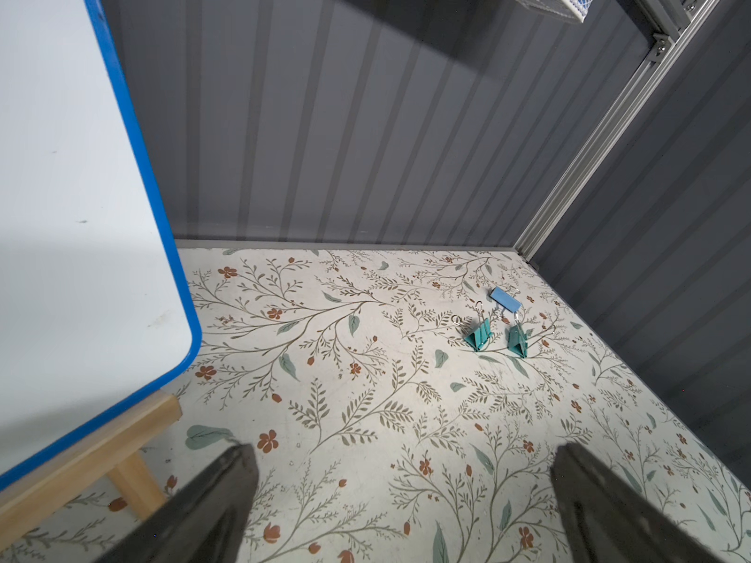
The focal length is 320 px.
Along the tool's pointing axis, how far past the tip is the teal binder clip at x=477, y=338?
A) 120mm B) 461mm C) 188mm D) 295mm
D)

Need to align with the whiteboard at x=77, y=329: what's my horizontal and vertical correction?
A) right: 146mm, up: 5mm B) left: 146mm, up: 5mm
B)

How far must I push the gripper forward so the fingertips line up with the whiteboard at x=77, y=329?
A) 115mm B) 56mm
B)

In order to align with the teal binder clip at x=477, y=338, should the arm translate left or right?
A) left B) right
B)

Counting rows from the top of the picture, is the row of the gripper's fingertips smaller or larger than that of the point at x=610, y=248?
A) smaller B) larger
B)

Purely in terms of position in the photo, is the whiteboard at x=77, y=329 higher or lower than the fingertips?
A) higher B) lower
A)

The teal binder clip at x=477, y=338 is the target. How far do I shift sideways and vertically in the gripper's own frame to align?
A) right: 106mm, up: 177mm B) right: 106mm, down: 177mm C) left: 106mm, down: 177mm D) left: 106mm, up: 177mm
B)

